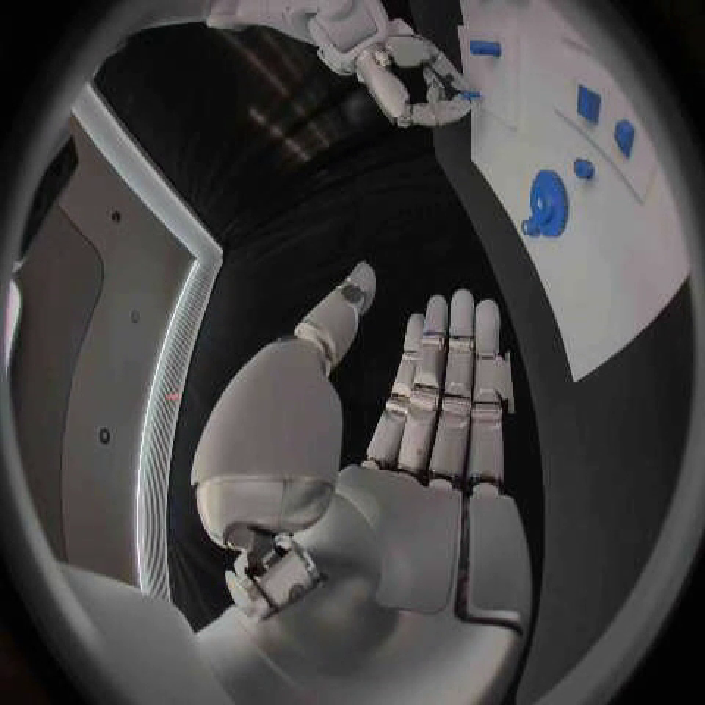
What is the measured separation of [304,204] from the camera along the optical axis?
1203 millimetres

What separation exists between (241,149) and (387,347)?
134.7cm

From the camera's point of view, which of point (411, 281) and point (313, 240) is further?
point (313, 240)

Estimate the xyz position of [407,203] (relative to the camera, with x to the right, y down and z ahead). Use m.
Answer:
(0.257, -0.584, 0.850)

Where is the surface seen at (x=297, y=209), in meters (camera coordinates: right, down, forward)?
(-0.400, -0.805, 1.225)

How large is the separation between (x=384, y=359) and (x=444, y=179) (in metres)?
0.806

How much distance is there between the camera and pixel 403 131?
82.0cm

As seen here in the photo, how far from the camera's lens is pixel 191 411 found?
3.634 feet

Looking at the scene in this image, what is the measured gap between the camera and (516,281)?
0.265m

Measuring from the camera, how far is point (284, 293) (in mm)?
1002

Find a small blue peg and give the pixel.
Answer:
(469, 96)

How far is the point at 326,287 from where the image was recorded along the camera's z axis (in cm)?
88.7

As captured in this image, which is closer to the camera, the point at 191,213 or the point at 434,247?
the point at 434,247

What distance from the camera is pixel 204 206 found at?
122.9cm

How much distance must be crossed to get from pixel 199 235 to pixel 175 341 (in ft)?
2.658

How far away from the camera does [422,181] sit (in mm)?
857

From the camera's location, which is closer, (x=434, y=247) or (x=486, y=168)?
(x=486, y=168)

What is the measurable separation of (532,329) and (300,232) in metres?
1.209
